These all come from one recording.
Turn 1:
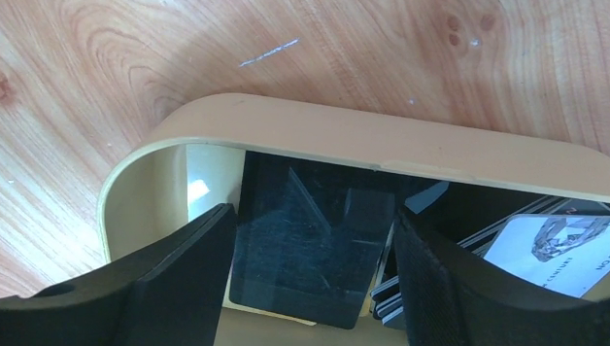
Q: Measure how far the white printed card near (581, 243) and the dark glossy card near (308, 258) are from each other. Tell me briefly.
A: Straight line: 90 millimetres.
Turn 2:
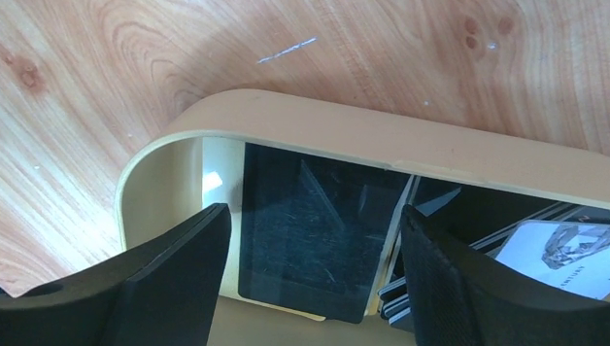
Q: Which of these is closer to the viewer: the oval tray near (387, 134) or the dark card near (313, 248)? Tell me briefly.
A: The oval tray is the nearer one.
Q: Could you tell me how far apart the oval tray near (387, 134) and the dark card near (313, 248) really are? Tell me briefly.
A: Somewhere around 55 millimetres.
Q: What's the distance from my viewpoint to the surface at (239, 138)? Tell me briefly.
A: It's about 113 millimetres away.
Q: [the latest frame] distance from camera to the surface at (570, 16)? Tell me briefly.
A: Approximately 124 millimetres.
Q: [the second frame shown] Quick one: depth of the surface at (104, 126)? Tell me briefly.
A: 174 millimetres, roughly.
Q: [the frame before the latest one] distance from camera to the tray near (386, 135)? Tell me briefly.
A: I'd say 121 millimetres.
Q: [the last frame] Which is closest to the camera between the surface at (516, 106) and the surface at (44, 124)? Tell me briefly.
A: The surface at (516, 106) is closer.
